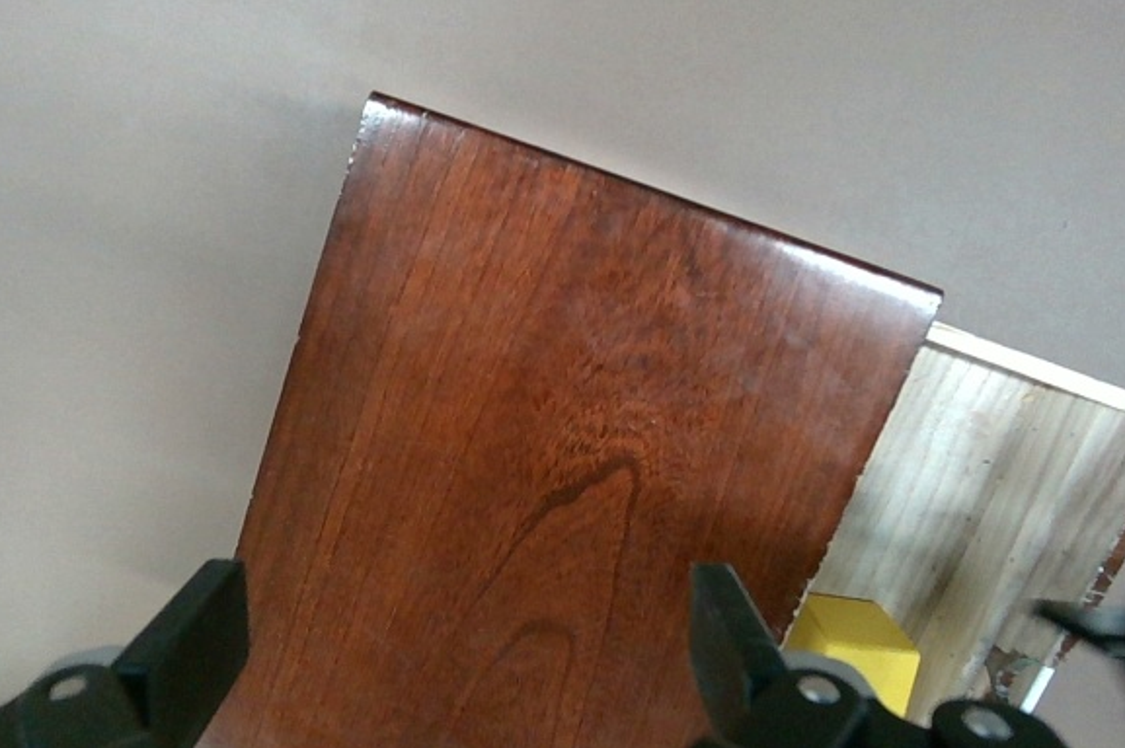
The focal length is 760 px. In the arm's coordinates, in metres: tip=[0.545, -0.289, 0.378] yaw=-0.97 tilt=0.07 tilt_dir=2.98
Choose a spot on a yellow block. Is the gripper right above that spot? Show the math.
Yellow block: pixel (849, 630)
Spot straight below the gripper: (512, 400)
Gap right in the picture ≈ 0.176 m
Gap up in the picture ≈ -0.143 m
Picture right, in the arm's axes = (cos(yaw), sin(yaw)) = (cos(-0.97), sin(-0.97)) = (0.565, -0.825)
Picture up, in the arm's axes = (-sin(yaw), cos(yaw)) = (0.825, 0.565)
Move = gap right · picture right + gap up · picture up = 0.176 · (0.565, -0.825) + (-0.143) · (0.825, 0.565) = (-0.019, -0.226) m
Target = tip + move = (0.545, -0.289) + (-0.019, -0.226) = (0.526, -0.515) m
Distance to move = √((-0.019)² + (-0.226)²) = 0.227 m
Lined up (within 0.02 m)? 0.227 ≥ 0.02, so no
